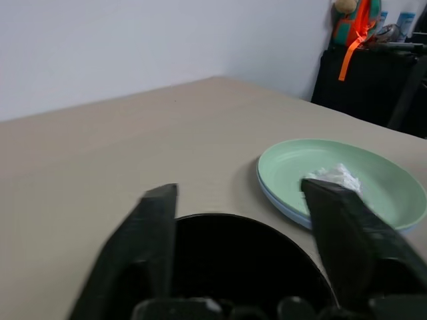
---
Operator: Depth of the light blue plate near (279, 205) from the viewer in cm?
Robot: 28.8
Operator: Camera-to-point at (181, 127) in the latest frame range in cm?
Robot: 49.6
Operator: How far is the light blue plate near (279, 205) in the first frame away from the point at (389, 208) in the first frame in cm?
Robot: 13.8
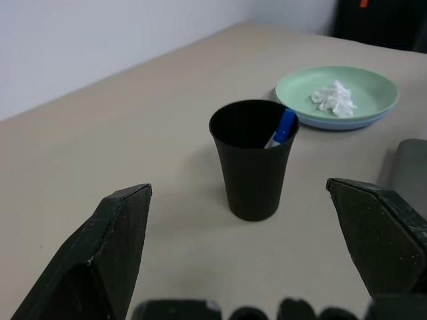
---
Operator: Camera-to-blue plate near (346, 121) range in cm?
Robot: 38.5
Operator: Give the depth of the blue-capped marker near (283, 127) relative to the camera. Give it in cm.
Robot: 24.6
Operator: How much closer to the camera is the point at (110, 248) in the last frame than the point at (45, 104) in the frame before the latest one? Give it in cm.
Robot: 42.6
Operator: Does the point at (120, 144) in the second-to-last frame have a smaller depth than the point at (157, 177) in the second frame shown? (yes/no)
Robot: No.
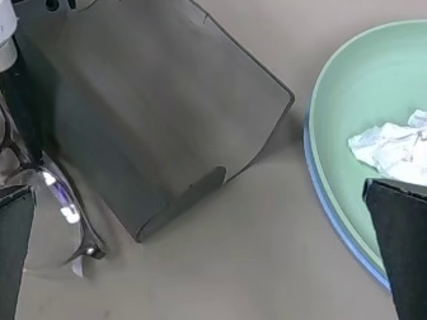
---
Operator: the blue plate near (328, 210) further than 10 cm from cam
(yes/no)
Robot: Yes.
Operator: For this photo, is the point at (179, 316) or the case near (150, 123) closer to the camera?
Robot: point at (179, 316)
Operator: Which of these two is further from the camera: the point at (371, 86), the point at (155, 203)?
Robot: point at (371, 86)
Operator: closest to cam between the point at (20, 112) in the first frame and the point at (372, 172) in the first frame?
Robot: point at (372, 172) in the first frame
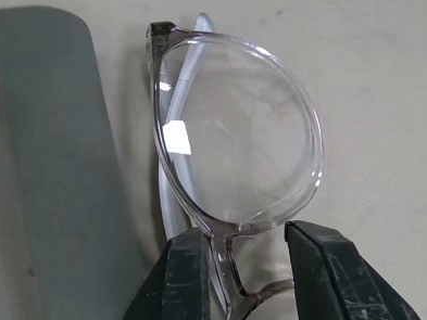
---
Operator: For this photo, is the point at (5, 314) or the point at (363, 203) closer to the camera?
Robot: point at (5, 314)
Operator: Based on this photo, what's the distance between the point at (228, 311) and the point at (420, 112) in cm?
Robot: 8.9
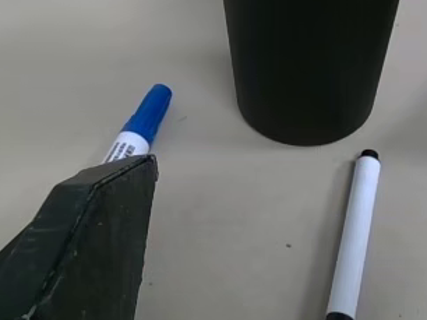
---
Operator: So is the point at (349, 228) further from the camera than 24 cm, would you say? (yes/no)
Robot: No.
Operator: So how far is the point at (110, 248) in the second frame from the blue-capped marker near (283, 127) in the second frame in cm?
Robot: 20.9
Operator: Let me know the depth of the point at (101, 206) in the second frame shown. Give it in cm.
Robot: 7.4
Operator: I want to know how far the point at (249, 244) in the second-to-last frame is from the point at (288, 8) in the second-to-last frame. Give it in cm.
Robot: 8.1
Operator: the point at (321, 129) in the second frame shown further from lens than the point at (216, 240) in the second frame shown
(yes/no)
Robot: Yes.
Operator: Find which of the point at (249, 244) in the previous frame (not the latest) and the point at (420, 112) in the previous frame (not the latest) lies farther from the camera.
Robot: point at (420, 112) in the previous frame (not the latest)
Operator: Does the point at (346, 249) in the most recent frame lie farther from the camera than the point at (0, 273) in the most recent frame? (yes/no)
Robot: Yes.
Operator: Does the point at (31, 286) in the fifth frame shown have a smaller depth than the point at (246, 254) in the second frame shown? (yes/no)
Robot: Yes.
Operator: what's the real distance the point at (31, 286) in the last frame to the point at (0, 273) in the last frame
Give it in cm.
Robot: 0.5
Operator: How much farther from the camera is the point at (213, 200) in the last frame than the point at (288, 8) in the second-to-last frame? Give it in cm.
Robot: 4.9
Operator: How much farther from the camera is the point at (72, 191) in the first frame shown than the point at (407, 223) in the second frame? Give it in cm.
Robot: 26.2
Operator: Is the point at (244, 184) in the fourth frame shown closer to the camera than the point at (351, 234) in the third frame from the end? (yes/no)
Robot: Yes.
